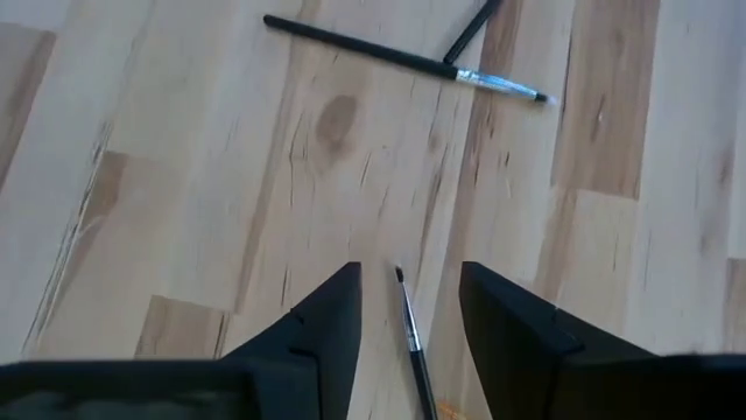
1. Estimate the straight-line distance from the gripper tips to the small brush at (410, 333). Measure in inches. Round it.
about 3 inches
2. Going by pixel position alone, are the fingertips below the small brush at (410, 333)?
no
